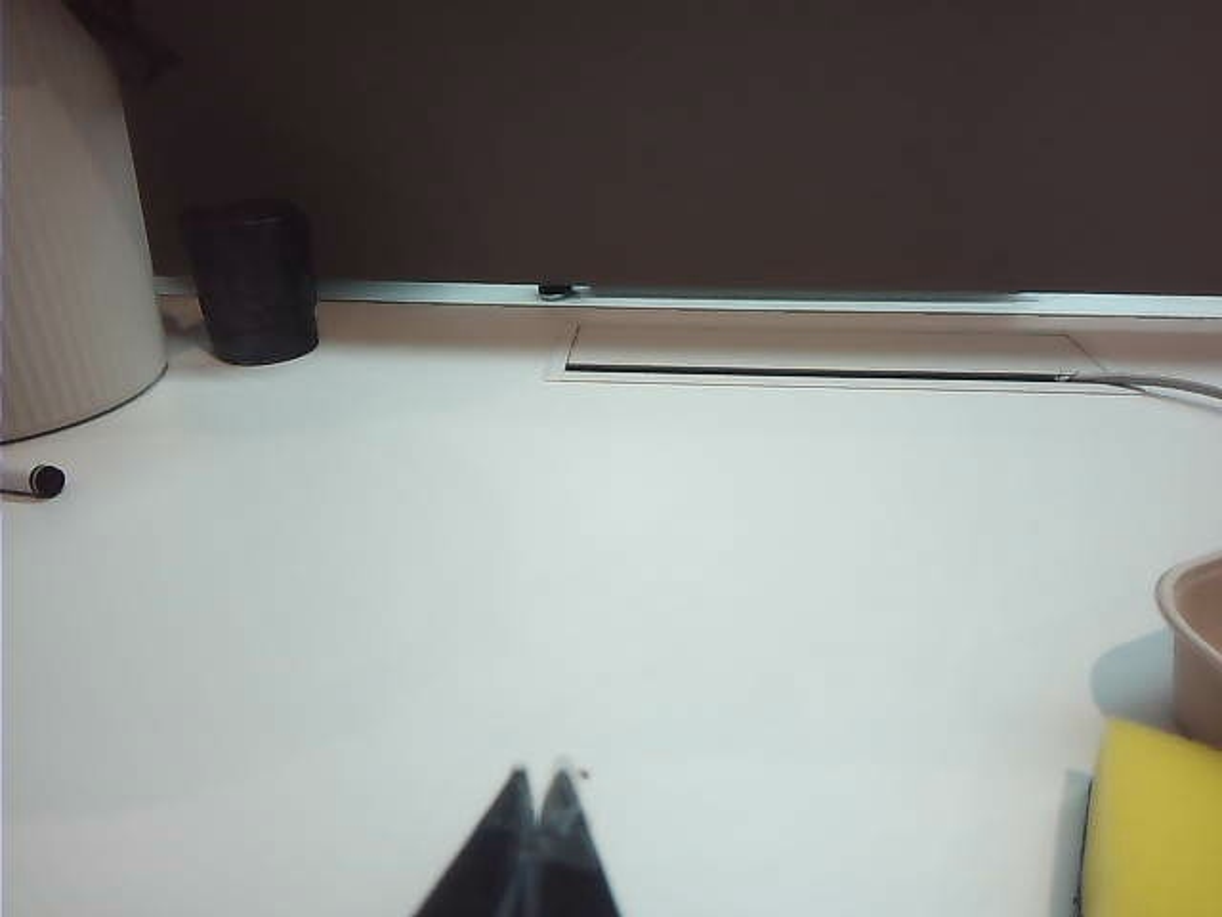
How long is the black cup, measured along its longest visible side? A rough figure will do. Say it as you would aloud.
one hundred nine millimetres
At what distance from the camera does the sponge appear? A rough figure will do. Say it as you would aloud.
two hundred forty-two millimetres
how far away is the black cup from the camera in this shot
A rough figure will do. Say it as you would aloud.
five hundred sixty-nine millimetres
